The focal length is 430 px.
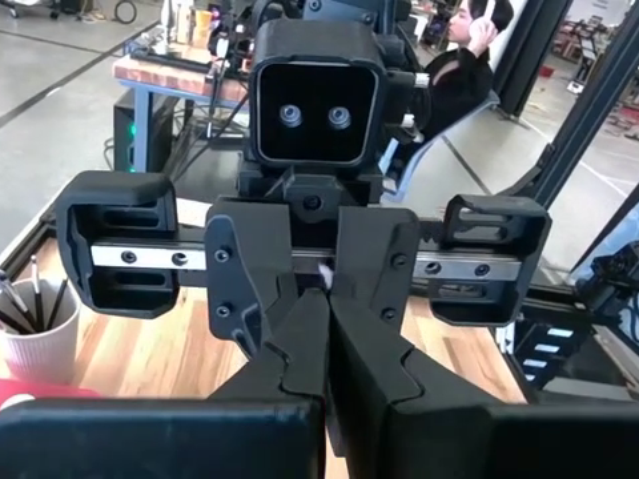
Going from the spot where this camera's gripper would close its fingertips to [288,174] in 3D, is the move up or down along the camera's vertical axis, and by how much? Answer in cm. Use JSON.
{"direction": "up", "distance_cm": 4.6}

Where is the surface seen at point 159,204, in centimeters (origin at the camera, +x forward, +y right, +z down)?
(16.8, -6.4, -1.4)

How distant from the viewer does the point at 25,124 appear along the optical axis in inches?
107.86

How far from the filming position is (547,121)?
17.722 feet

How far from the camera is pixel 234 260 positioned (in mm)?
156

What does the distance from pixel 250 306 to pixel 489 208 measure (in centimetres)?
10.2

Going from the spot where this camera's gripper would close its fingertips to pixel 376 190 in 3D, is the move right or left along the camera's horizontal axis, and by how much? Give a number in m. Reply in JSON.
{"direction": "right", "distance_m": 0.022}

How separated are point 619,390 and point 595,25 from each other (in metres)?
5.006

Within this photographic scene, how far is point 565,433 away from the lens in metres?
0.036

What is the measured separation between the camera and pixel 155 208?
16.9 cm

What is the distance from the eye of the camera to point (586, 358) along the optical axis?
2.212m

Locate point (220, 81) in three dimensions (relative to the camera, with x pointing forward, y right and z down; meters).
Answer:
(1.589, -0.372, -0.589)

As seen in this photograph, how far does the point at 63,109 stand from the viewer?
3058 mm

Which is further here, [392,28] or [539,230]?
[392,28]

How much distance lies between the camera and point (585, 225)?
3.476 metres

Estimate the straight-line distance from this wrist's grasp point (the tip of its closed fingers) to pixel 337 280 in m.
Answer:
0.037

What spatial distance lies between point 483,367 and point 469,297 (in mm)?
522

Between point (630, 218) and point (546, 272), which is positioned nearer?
point (630, 218)

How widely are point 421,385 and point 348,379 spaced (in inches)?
0.83

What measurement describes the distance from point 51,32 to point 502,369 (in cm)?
566.3

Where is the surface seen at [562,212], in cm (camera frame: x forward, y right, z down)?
(357.8, 192.8, -21.7)

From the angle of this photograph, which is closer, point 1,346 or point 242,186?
point 242,186

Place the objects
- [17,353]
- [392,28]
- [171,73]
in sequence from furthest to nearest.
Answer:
[171,73] > [17,353] > [392,28]

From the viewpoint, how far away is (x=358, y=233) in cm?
15.3

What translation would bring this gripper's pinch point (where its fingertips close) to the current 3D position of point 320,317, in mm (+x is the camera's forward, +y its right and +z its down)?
(-22, -1, -4)

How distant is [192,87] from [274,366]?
1.675 m

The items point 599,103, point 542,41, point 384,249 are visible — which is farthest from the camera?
point 542,41
